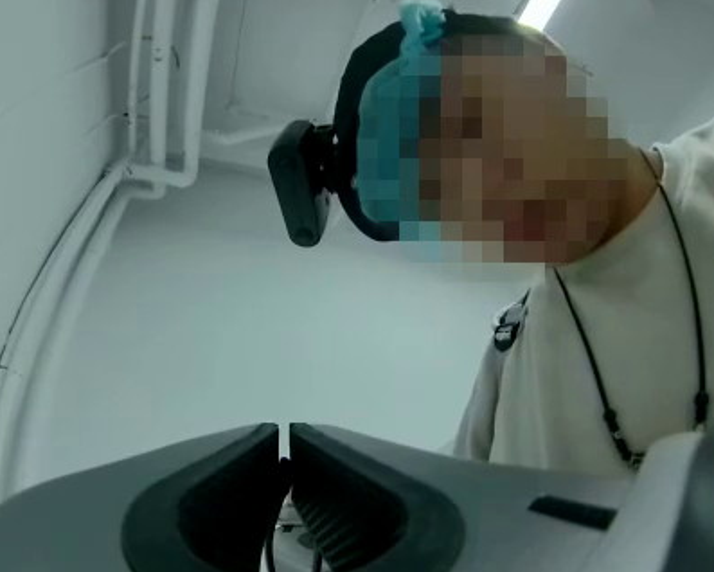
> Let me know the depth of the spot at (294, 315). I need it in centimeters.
142 centimeters
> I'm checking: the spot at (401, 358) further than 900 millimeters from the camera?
yes
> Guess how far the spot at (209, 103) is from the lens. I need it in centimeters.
163 centimeters
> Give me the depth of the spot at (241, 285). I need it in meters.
1.37 meters
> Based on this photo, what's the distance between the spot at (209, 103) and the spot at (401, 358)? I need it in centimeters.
226 centimeters
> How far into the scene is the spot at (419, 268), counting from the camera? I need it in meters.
2.29 meters
